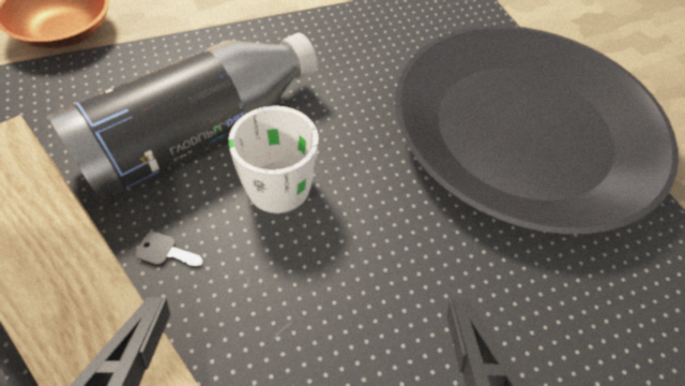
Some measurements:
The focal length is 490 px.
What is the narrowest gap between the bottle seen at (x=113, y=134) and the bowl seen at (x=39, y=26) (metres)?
0.094
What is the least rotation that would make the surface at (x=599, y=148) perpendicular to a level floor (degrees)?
90
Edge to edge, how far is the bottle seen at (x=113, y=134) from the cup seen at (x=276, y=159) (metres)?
0.017
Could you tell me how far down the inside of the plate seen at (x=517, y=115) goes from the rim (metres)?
0.016
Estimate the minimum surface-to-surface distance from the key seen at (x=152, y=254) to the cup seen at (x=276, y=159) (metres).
0.048
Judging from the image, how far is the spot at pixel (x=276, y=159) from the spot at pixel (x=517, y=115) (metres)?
0.185
